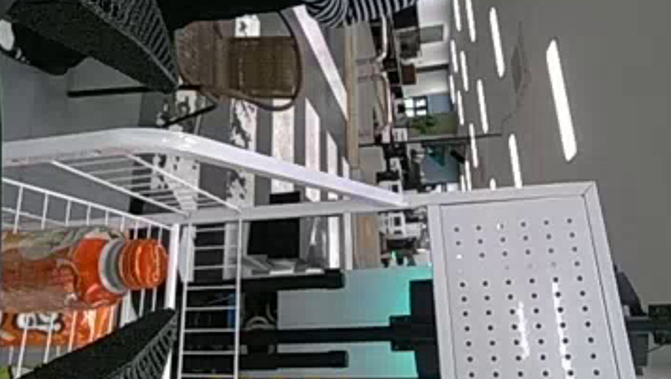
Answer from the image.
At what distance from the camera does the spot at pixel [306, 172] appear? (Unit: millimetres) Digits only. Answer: 402
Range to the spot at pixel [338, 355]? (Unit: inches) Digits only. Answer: 62.3
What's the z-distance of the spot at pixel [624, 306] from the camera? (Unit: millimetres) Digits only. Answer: 1222
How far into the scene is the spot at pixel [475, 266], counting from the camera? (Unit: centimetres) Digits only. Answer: 46.0
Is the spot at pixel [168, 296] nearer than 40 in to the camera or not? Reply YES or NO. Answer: YES
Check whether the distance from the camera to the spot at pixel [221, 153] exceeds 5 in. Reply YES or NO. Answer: YES
